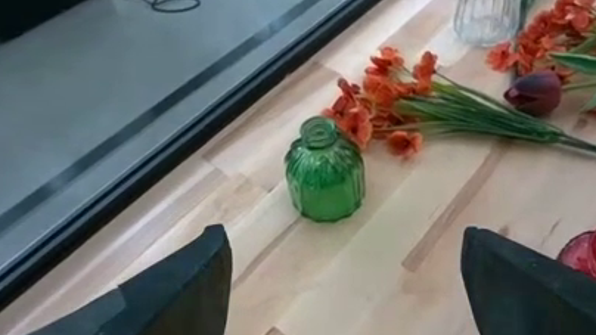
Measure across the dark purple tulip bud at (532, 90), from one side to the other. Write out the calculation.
Physical size: about 3.6 cm
Edge pixels: (532, 74), (532, 114)
Size in the image = 114 - 74 = 40 px
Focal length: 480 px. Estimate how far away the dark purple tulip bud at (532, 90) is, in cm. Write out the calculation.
Depth = focal length * physical size / size in the image = 480 * 3.6 / 40 = 43.2 cm
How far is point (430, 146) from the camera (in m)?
0.43
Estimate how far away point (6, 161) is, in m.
1.83
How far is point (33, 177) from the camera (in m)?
1.76
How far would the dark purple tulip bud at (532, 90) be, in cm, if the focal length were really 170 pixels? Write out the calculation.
Depth = focal length * physical size / size in the image = 170 * 3.6 / 40 = 15.3 cm
